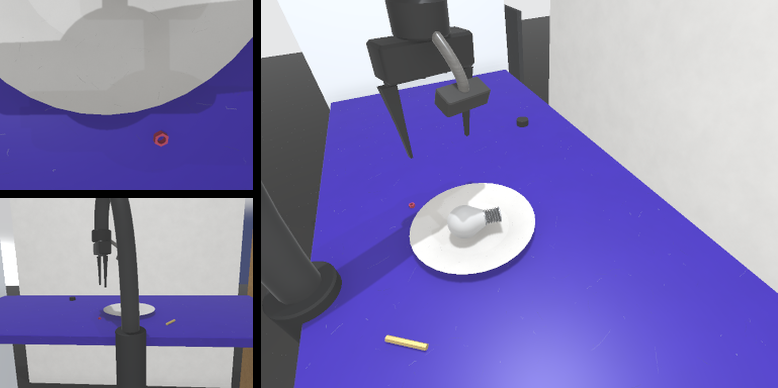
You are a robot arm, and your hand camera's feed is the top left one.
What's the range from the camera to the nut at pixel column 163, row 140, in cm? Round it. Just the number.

23

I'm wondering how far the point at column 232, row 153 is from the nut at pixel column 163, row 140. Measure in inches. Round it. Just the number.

2

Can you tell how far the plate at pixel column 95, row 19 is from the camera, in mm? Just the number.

191

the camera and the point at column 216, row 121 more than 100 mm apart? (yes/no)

Yes

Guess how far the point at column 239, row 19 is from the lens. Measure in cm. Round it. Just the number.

20

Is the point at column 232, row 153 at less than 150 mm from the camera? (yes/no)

No

